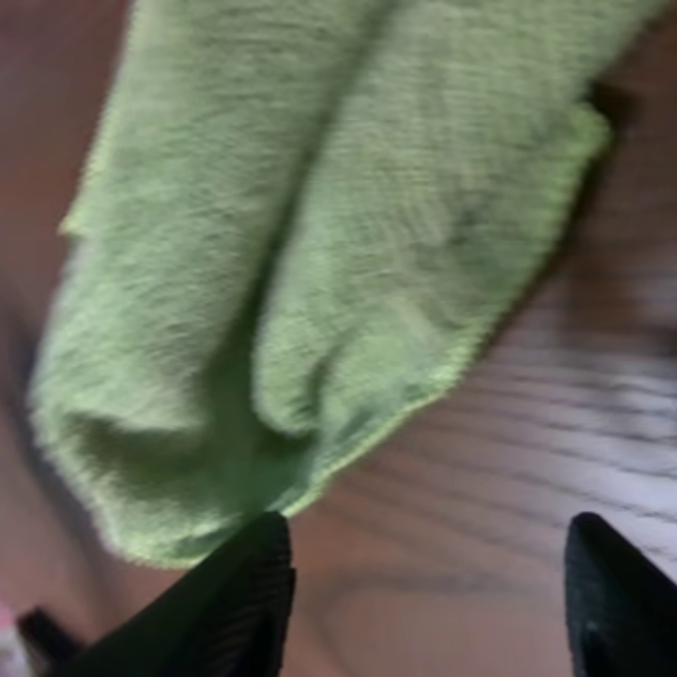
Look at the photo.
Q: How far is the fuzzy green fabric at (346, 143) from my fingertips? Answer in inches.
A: 2.8 inches
